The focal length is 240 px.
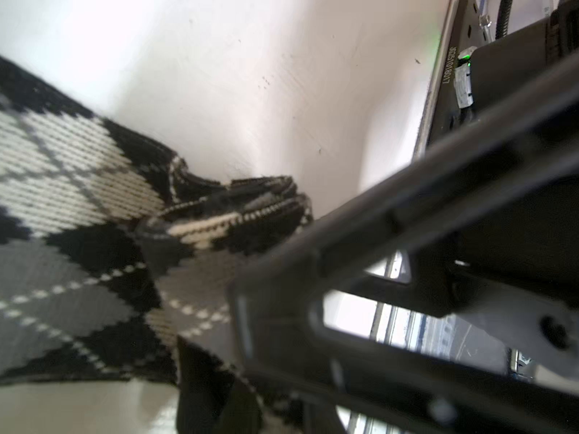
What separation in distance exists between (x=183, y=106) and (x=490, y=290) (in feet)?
0.41

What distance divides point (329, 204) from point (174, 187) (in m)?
0.09

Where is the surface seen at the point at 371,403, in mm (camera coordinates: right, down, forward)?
(12, 25, 35)

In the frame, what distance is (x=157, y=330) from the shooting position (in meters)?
0.09

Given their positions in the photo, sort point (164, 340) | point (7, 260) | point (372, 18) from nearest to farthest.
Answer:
point (7, 260), point (164, 340), point (372, 18)

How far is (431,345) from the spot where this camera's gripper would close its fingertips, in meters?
0.19

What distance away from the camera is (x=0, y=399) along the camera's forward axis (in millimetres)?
64

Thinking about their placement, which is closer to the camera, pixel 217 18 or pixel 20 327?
pixel 20 327

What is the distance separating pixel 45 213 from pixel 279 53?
0.366 feet

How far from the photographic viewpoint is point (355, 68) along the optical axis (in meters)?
0.16

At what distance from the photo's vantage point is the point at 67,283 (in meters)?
0.07

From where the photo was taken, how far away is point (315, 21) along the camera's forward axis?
5.29 inches

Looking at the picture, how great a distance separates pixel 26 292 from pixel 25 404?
30 mm

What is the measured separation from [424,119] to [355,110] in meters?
0.10

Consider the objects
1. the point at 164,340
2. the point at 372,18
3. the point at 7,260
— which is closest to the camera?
the point at 7,260

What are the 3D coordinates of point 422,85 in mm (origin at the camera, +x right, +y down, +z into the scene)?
(115, -107, 214)

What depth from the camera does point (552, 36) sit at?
18.5 cm

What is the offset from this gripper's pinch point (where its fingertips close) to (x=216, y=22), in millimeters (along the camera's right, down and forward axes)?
(-26, -126, 5)

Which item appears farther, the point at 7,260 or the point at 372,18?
the point at 372,18

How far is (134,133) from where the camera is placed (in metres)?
0.08

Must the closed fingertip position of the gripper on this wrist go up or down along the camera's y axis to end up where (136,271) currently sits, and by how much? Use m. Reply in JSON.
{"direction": "up", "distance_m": 0.033}

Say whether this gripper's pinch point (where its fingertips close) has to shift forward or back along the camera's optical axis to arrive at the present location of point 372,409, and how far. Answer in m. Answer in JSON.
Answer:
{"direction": "back", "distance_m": 0.058}

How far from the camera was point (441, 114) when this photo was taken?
222mm

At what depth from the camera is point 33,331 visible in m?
0.07

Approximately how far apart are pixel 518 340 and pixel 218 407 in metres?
0.09

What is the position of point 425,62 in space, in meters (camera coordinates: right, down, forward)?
(0.119, -0.127, 0.218)

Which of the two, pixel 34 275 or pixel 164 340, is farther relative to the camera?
pixel 164 340
